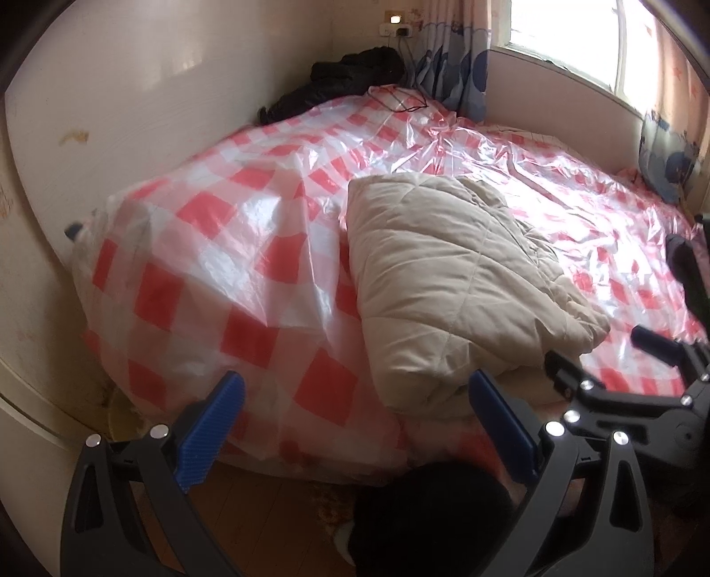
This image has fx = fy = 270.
In the actual world, the point at (363, 218) is how far from the beige quilted padded coat located at (457, 284) (centimeters)? Roughly is fine. -> 15 centimeters.
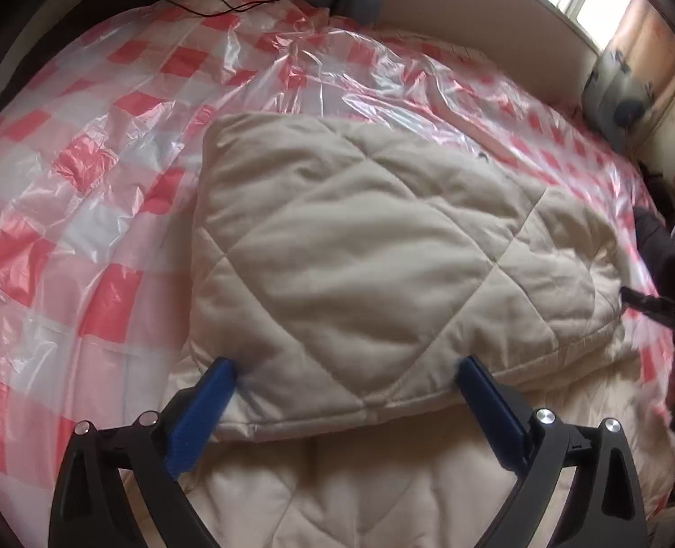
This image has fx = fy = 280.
In the actual world, the point at (337, 426) is how far from the cream quilted jacket located at (355, 262) (centimeters)? Roughly is fine. -> 6 centimeters.
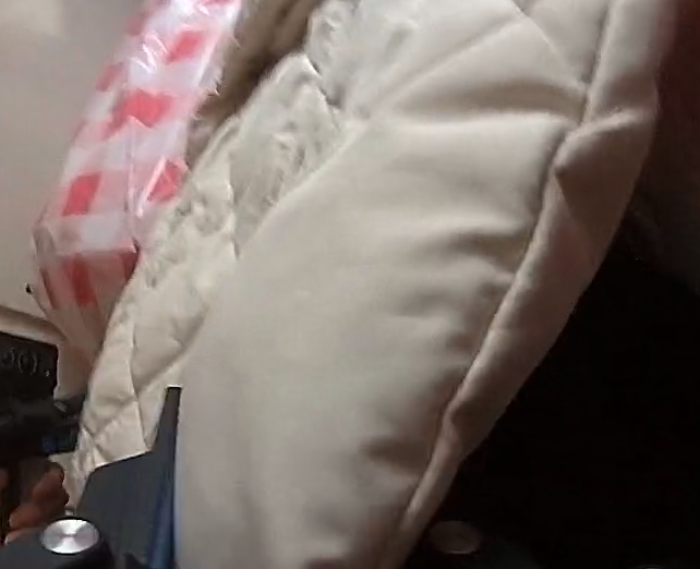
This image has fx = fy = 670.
In the actual world, the point at (403, 537) is how far from the point at (70, 82) (centimeters)? Roughly is fine. -> 124 centimeters.
